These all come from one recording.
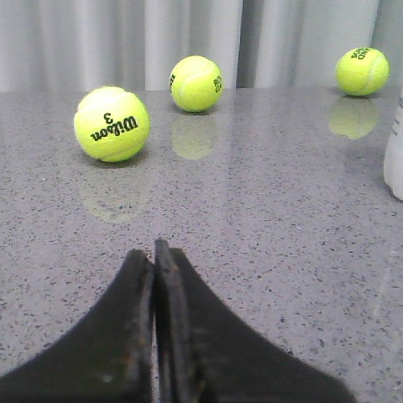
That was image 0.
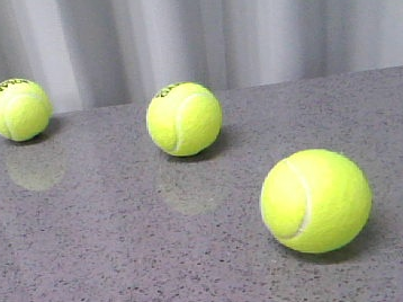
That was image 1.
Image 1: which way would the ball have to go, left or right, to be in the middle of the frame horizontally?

left

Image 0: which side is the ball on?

left

